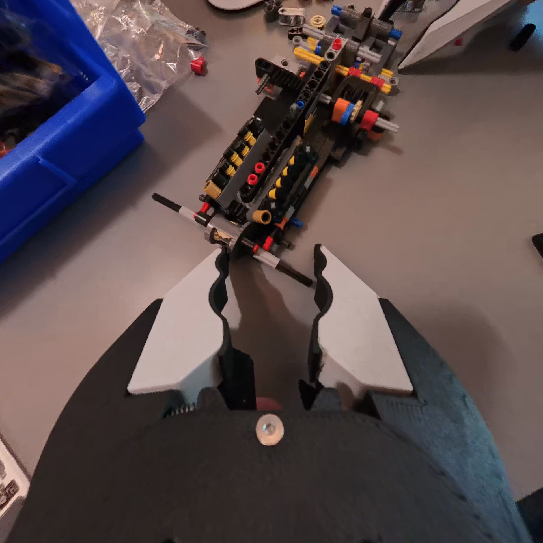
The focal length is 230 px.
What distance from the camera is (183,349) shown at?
7.1 centimetres

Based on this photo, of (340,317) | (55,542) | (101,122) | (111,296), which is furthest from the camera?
(111,296)

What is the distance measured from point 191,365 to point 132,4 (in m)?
0.31

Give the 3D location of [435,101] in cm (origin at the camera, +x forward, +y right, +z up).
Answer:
(16.9, 12.2, 12.6)

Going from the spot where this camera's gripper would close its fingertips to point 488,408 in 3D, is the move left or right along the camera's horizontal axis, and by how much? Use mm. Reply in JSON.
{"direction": "right", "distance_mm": 120}

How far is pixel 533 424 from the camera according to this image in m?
0.12

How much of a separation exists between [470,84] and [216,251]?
223 mm

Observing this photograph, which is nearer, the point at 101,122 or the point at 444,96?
the point at 101,122

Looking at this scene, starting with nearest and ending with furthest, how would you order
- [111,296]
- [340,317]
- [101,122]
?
1. [340,317]
2. [101,122]
3. [111,296]

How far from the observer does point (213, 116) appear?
0.600 ft

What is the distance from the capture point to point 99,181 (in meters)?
0.18

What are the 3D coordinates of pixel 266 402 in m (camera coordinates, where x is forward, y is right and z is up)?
(0.136, -0.003, -0.078)

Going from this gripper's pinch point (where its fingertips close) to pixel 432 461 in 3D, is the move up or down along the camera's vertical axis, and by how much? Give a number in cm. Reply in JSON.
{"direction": "down", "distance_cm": 5.3}

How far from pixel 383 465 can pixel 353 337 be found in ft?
0.12

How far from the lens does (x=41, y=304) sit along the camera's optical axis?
162mm

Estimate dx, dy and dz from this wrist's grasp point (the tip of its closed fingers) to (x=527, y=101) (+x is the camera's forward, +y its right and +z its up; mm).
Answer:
(10, 182, 106)

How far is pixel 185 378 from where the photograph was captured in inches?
2.48

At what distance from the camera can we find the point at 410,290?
0.14m

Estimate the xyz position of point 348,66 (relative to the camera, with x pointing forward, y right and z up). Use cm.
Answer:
(15.9, 5.3, 14.3)

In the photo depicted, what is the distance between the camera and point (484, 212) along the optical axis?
149mm

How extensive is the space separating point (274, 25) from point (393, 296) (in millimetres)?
246

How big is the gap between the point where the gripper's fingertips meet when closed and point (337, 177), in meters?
0.07

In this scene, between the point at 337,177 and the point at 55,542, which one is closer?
the point at 55,542

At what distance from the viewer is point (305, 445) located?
47 mm

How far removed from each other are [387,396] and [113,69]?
0.20 m

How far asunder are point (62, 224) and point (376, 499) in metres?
0.23

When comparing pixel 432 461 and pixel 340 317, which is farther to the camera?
pixel 340 317
